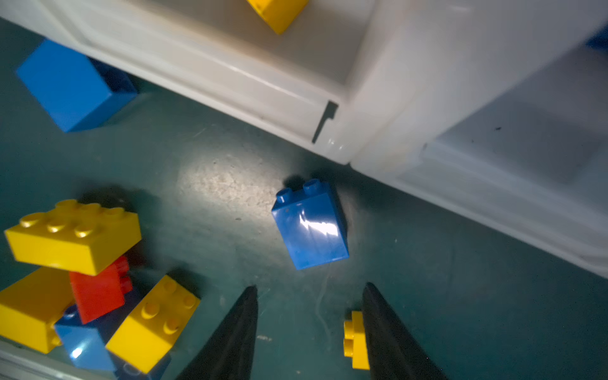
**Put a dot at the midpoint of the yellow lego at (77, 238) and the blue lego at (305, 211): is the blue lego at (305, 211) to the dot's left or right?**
Right

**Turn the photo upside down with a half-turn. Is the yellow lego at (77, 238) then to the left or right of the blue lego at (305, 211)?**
Right

